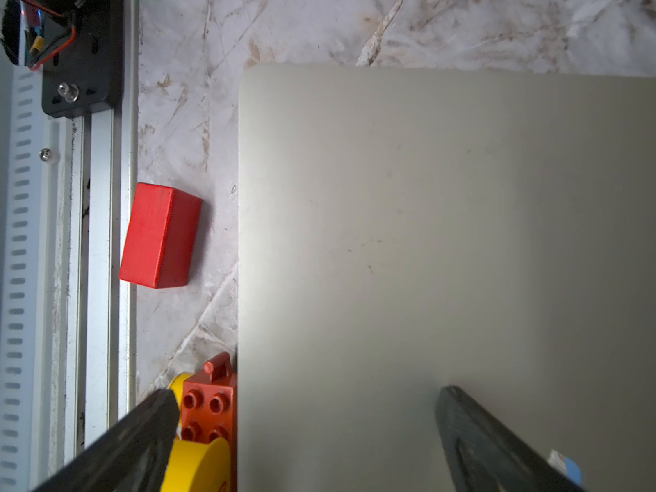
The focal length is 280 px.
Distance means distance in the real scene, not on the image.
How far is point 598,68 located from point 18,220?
409mm

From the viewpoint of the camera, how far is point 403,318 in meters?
0.103

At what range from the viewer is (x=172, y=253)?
0.167 metres

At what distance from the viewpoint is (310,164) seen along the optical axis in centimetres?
10.7

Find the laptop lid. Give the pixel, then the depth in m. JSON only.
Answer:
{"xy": [453, 233], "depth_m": 0.108}

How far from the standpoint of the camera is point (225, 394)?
145mm

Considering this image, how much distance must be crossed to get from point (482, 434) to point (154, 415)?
0.094m

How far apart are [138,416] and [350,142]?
0.109m

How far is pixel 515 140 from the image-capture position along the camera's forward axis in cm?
11.0

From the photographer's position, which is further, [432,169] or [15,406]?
[15,406]

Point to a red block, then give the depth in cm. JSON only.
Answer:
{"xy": [161, 235], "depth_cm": 15.9}

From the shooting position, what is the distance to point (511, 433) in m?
0.076

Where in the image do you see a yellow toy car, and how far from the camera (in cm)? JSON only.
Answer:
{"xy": [205, 426], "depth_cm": 14.5}

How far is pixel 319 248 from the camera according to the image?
0.105m

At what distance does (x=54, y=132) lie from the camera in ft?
0.691

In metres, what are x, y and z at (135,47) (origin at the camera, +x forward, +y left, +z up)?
(0.207, 0.153, 0.147)

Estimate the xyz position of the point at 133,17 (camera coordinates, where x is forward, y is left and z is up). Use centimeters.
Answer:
(20.9, 15.7, 17.2)

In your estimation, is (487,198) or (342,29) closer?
(487,198)

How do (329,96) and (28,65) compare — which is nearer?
(329,96)

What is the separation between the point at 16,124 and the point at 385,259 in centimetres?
33.0
